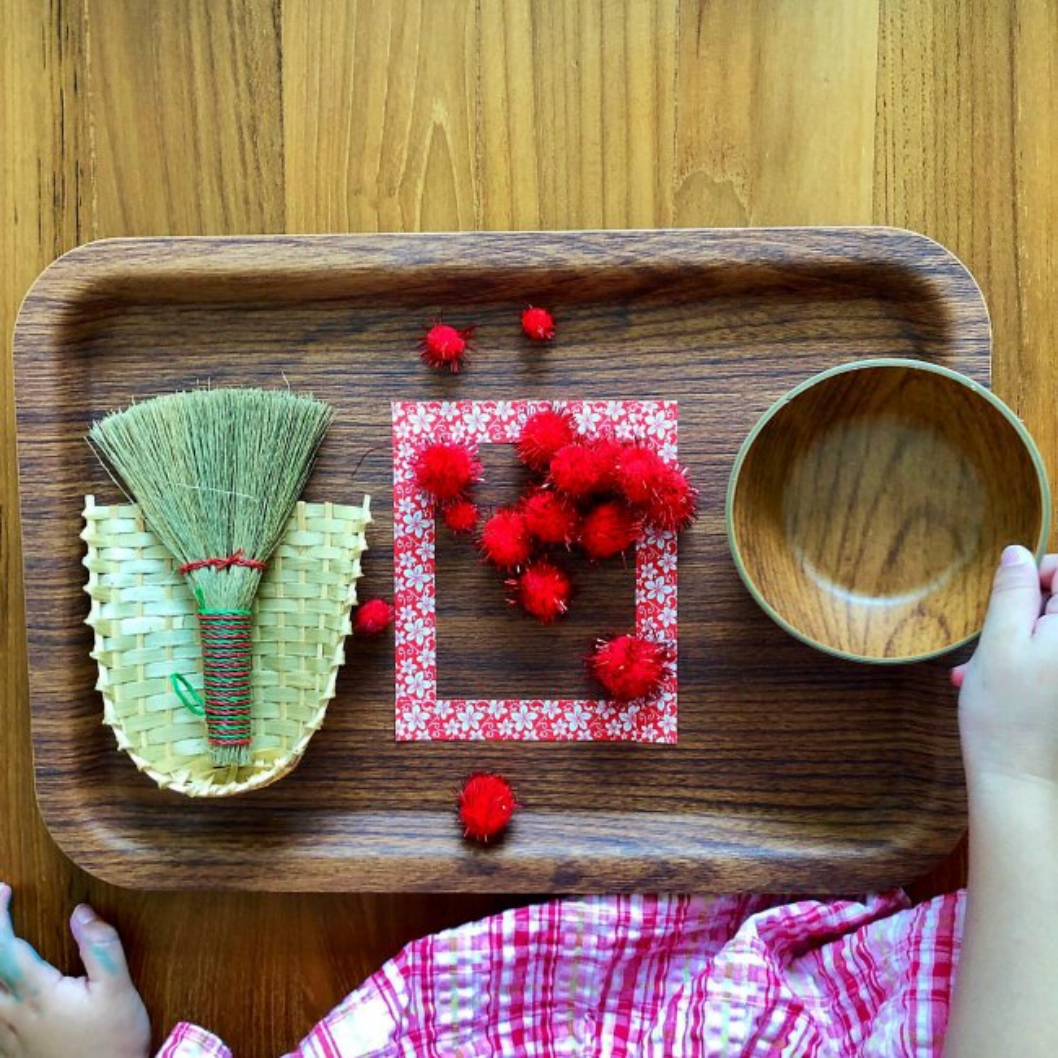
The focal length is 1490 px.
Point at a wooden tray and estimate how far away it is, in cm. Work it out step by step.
Location: (620, 332)
Opposite edges: (21, 469), (939, 664)
Span in pixels = √((939 - 21)² + (664 - 469)²) = 938 px
Real span ≈ 38.5 cm
Distance from the camera = focal length · real span / span in pixels = 1490 · 38.5 / 938 = 61.2 cm
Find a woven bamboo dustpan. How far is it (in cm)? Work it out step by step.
Location: (173, 647)
Opposite edges: (104, 695), (358, 575)
Span in pixels = √((358 - 104)² + (695 - 575)²) = 281 px
Real span ≈ 11.4 cm
Distance from the camera = focal length · real span / span in pixels = 1490 · 11.4 / 281 = 60.4 cm
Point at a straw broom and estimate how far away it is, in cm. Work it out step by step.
Location: (218, 516)
Opposite edges: (212, 389), (231, 764)
Span in pixels = √((231 - 212)² + (764 - 389)²) = 375 px
Real span ≈ 15.1 cm
Distance from the camera = focal length · real span / span in pixels = 1490 · 15.1 / 375 = 60.0 cm
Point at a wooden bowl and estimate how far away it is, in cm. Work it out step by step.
Location: (884, 507)
Opposite edges: (747, 585), (1024, 428)
Span in pixels = √((1024 - 747)² + (585 - 428)²) = 318 px
Real span ≈ 12.7 cm
Distance from the camera = focal length · real span / span in pixels = 1490 · 12.7 / 318 = 59.5 cm
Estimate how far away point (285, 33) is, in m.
0.631
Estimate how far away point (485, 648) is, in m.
0.617
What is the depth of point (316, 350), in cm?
61.4
